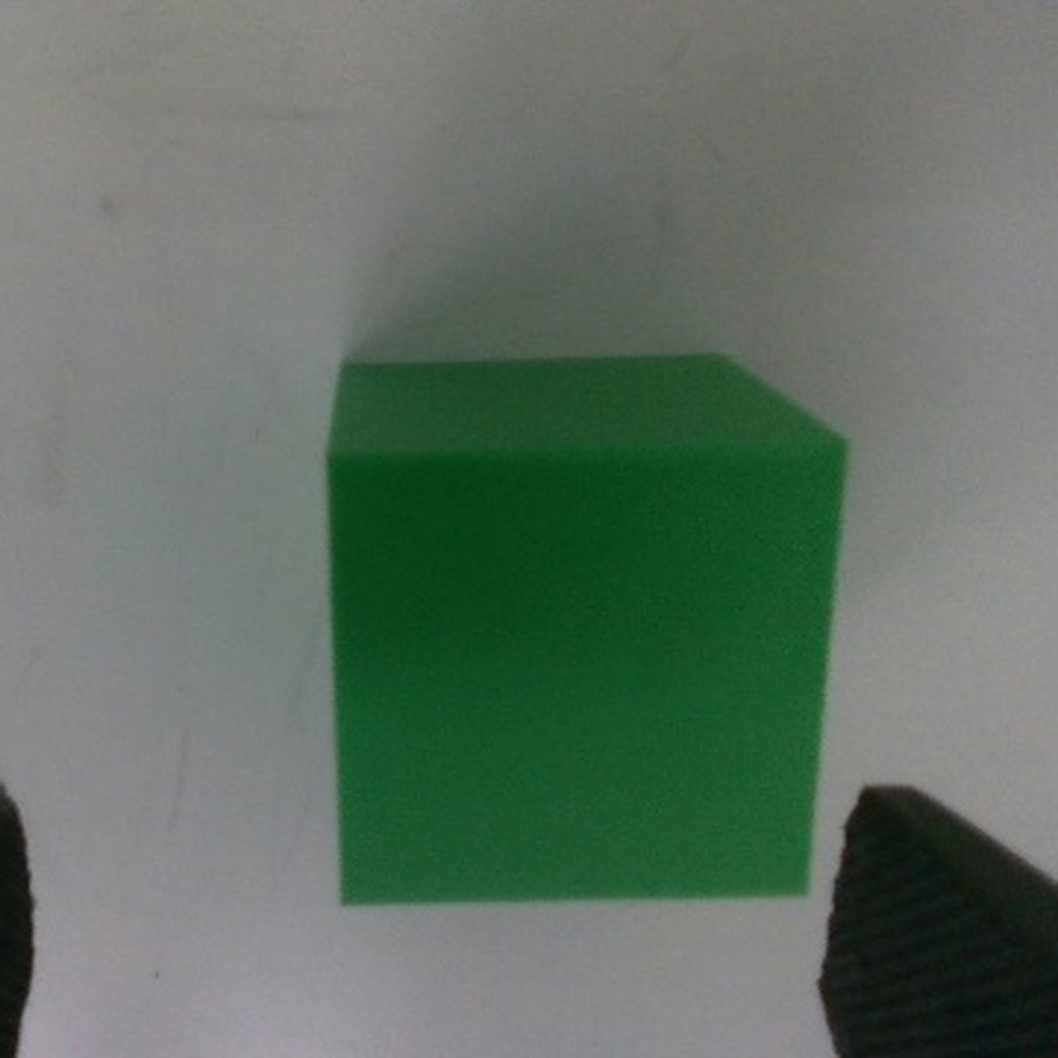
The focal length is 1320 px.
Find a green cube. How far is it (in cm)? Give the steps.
Location: (577, 630)
Edges: (334, 633), (831, 625)
Span in pixels = √((831 - 334)² + (633 - 625)²) = 497 px
Real span ≈ 4.9 cm
Depth = focal length × real span / span in pixels = 1320 × 4.9 / 497 = 13.0 cm
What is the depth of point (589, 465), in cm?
12.6
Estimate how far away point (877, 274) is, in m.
0.163
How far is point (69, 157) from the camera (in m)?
0.159
